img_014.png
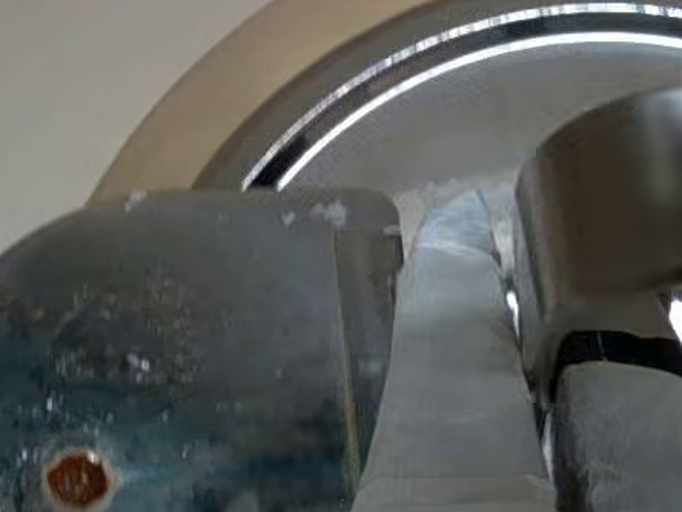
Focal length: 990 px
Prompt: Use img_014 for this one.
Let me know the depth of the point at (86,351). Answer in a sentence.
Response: The camera is separated from the point at (86,351) by 20.8 cm.

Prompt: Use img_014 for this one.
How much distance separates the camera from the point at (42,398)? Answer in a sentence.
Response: The distance from the camera to the point at (42,398) is 20.3 cm.

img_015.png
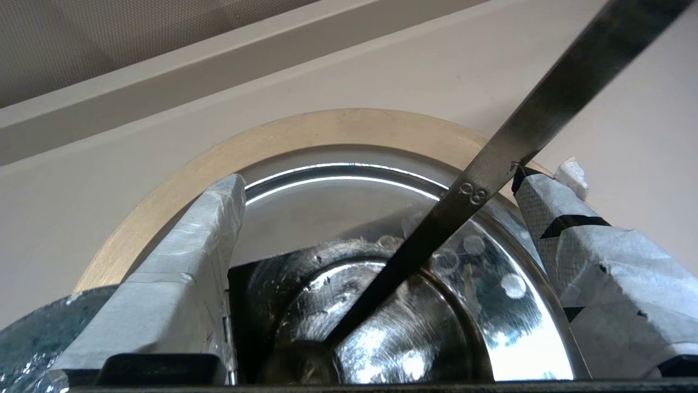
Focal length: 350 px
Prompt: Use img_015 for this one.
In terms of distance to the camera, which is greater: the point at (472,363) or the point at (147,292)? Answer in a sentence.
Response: Out of the point at (472,363) and the point at (147,292), the one further from the camera is the point at (472,363).

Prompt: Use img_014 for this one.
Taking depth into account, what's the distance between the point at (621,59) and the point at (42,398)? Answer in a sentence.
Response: The vector from the point at (621,59) to the point at (42,398) has a length of 16.3 cm.

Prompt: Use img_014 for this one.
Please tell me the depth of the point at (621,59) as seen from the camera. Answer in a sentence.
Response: The point at (621,59) sits 25.5 cm from the camera.

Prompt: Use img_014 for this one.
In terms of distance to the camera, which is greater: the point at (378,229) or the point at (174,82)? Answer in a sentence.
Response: Depth comparison of the point at (378,229) and the point at (174,82): the farther is the point at (174,82).

